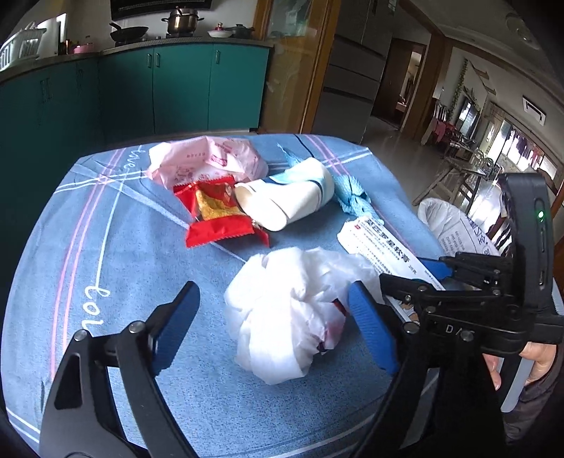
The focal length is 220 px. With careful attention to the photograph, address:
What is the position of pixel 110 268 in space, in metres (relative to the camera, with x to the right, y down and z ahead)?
(-0.138, 0.035, 0.143)

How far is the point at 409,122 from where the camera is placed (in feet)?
10.581

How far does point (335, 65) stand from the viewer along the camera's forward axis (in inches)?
51.30

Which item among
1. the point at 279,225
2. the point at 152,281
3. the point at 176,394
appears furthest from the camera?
the point at 279,225

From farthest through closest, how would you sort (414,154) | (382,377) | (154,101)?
(414,154) → (154,101) → (382,377)

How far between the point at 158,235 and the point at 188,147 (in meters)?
0.094

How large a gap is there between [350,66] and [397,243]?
183.9cm

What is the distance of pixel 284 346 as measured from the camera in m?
0.089

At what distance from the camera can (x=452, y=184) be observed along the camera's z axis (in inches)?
71.48

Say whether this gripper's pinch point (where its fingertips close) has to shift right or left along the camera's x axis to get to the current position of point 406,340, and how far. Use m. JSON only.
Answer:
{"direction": "right", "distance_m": 0.051}

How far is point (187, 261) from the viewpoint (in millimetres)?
167

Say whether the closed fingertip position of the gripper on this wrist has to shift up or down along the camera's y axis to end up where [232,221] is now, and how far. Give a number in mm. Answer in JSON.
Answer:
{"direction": "up", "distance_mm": 39}

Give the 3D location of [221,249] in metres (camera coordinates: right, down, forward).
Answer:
(-0.044, 0.019, 0.182)

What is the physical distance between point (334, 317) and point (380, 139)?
117.90 inches

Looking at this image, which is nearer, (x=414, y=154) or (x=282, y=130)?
(x=282, y=130)

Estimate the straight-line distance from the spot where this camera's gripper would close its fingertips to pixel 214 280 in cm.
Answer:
5.4

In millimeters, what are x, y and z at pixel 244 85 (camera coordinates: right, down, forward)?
(-219, -1067, 1379)

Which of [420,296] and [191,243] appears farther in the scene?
[191,243]

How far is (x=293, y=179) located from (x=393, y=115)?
5.297 metres

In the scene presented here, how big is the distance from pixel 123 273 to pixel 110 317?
4.1cm

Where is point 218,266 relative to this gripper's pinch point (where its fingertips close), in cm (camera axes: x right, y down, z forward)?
(-4.4, -0.3, 3.9)

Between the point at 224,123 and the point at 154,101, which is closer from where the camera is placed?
the point at 154,101

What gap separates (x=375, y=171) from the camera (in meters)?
0.316

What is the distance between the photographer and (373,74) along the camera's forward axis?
142.9 cm

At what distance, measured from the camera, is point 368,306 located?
87mm

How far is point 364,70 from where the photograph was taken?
1.390 meters

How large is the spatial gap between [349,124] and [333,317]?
2048mm
